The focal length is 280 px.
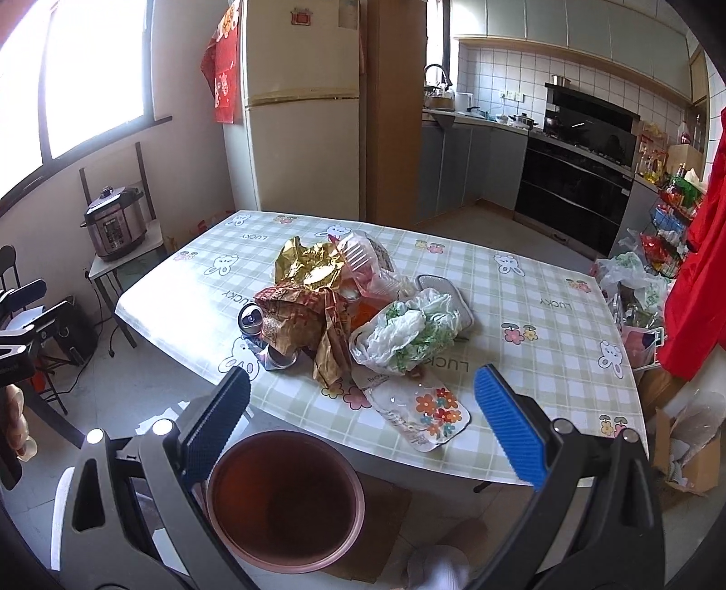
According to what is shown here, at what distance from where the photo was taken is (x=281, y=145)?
87.2cm

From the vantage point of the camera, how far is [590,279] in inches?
24.05

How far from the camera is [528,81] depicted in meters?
1.715

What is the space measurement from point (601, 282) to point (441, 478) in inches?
48.68

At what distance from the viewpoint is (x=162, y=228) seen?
1203 mm

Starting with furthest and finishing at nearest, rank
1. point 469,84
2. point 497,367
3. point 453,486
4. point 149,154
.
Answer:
point 469,84 → point 149,154 → point 453,486 → point 497,367

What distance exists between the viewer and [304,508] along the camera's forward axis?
455 millimetres

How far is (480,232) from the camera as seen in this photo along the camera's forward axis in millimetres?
1865

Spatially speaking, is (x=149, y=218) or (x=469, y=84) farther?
(x=469, y=84)

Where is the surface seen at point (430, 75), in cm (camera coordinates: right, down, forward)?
(55.5, -178.2, 175.7)

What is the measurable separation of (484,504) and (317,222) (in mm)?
993

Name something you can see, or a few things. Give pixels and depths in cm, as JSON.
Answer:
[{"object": "heaped crinkled wrapper trash", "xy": [308, 265], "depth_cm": 48.2}]

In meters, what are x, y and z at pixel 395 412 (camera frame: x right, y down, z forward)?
(0.044, 0.163, 0.349)

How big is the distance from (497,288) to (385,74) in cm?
97.6

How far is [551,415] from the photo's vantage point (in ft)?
1.073

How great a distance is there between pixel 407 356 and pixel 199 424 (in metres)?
0.325

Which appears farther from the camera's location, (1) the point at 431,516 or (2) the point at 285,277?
(1) the point at 431,516

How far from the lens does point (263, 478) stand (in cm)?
45.6
